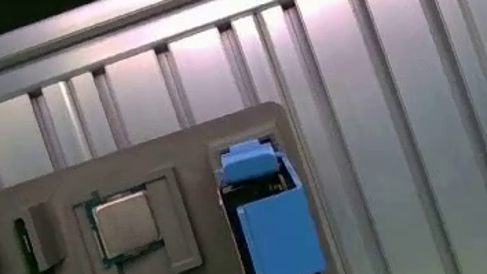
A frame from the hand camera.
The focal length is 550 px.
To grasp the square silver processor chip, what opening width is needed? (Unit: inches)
1.2 inches
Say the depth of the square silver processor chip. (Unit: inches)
12.0 inches
